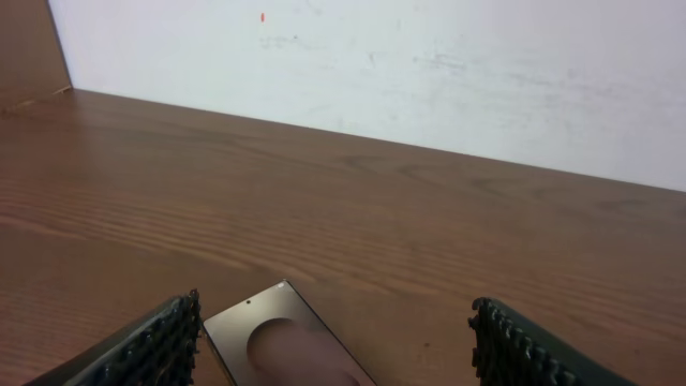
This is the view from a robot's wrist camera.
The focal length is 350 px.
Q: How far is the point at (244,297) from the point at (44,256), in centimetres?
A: roughly 17.7 cm
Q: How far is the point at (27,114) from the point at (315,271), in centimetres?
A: roughly 51.7 cm
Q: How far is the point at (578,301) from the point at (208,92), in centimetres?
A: roughly 61.0 cm
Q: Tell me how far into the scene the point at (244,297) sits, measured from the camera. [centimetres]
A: roughly 29.1 cm
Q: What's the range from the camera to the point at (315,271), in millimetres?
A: roughly 328 mm
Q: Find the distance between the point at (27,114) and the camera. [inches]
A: roughly 20.1 in
